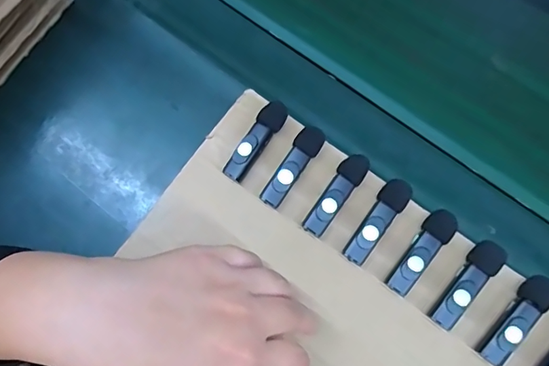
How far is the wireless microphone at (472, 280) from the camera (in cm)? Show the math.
Edge pixels: (497, 245), (434, 322)
Physical size across the line of sight ≈ 6.6 cm
Apparent size = √((497 - 434)² + (322 - 245)²) = 99 px
Focal length ≈ 450 px
Depth = focal length × physical size / apparent size = 450 × 6.6 / 99 = 30.0 cm
